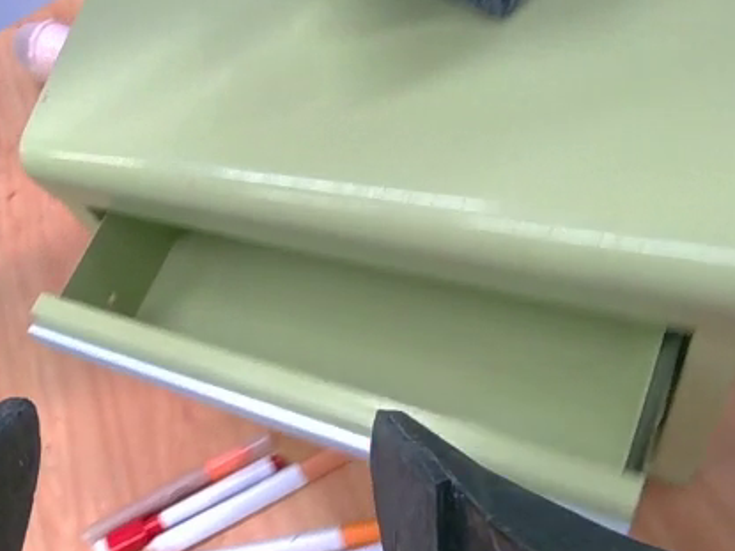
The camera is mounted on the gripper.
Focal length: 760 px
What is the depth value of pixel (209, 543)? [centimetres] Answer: 38.3 cm
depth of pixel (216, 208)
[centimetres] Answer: 27.8 cm
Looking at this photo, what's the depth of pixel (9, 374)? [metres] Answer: 0.469 m
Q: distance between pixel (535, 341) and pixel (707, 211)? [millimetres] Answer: 108 mm
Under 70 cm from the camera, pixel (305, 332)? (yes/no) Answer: yes
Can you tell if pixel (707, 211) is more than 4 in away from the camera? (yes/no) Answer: yes
